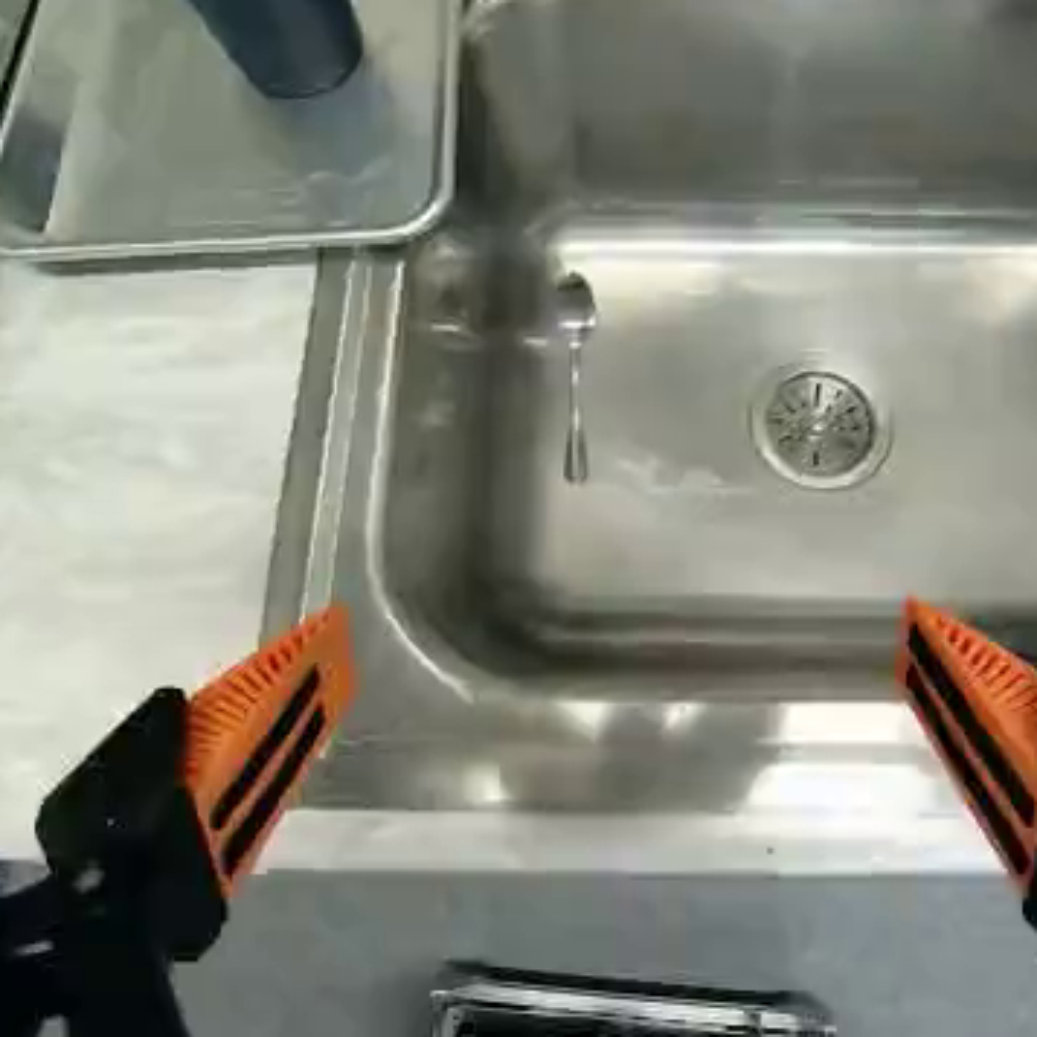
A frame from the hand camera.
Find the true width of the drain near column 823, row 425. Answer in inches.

3.9 inches or so.

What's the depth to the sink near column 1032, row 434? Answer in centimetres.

It's about 55.3 centimetres away.

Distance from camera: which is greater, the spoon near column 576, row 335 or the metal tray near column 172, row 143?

My answer is the spoon.

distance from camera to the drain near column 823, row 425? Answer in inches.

Approximately 21.9 inches.

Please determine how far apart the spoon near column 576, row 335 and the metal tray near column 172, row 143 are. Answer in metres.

Close to 0.292 metres.

